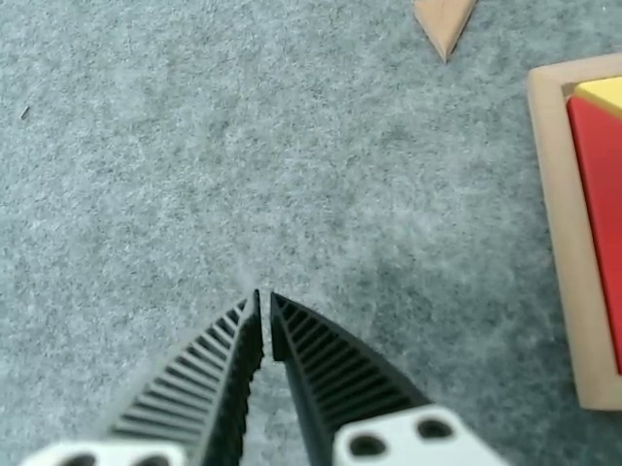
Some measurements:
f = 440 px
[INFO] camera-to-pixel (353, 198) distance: 176 mm
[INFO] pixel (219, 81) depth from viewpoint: 219 mm
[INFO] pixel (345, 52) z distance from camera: 198 mm
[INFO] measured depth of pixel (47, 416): 195 mm
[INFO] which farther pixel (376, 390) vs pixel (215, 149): pixel (215, 149)
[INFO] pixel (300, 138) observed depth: 193 mm
